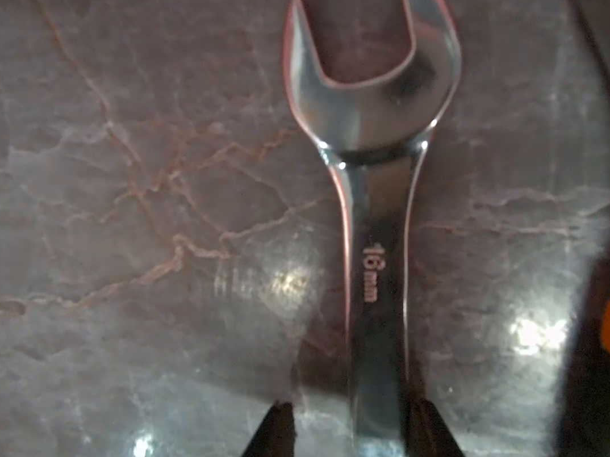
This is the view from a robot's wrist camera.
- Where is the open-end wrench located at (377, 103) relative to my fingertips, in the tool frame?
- right: 0.5 cm, up: 7.1 cm and forward: 1.1 cm
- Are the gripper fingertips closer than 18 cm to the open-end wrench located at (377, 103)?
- yes
